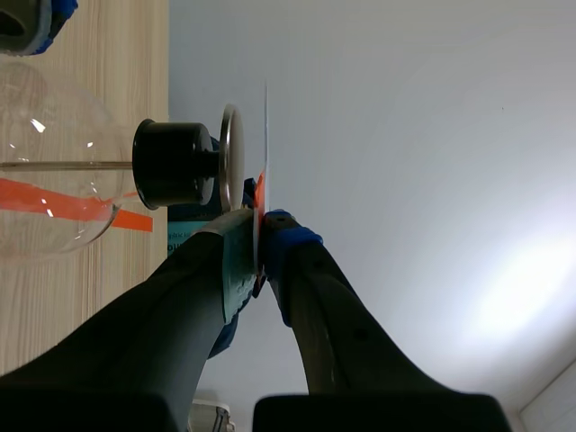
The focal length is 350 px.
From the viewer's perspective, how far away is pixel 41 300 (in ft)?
0.816

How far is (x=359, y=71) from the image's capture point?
900 millimetres

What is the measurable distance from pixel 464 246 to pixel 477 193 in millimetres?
233

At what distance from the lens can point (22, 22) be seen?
0.132 m

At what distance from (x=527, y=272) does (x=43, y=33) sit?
162.1 centimetres

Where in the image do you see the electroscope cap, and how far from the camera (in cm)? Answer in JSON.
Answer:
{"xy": [229, 161], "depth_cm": 14.2}

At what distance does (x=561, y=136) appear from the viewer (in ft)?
3.305

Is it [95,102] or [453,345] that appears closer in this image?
[95,102]

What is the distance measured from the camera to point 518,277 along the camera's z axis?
138.3 centimetres

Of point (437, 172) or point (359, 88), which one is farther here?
point (437, 172)

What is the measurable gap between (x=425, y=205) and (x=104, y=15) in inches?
40.83

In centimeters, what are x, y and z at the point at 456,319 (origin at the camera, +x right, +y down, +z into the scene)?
(72.7, 46.9, 155.8)

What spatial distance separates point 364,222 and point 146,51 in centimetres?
89.7

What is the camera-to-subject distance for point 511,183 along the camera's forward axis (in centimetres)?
110.5

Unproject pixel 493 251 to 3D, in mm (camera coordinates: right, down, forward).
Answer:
(740, 139, 1292)

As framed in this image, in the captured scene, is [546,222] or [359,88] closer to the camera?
[359,88]

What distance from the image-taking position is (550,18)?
2.724ft

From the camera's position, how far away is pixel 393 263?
133.2cm
